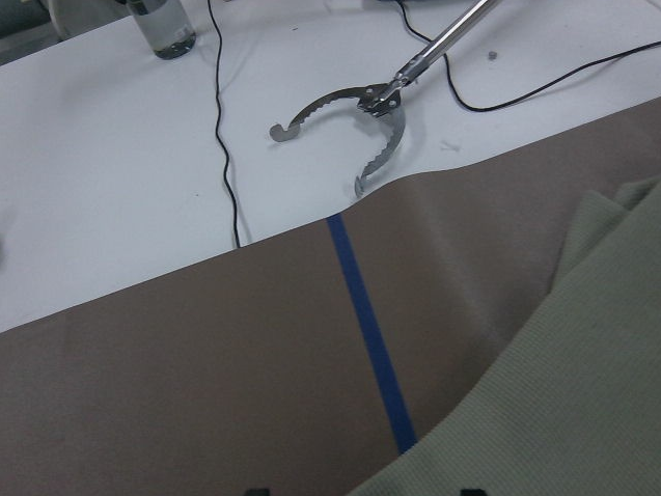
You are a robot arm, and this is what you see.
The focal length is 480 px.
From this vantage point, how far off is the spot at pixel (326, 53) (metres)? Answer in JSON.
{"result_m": 0.610}
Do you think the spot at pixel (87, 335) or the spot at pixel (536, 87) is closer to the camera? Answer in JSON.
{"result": "spot at pixel (87, 335)"}
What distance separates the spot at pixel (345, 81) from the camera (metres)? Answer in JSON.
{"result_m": 0.571}
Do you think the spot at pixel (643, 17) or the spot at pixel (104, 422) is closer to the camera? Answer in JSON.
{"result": "spot at pixel (104, 422)"}
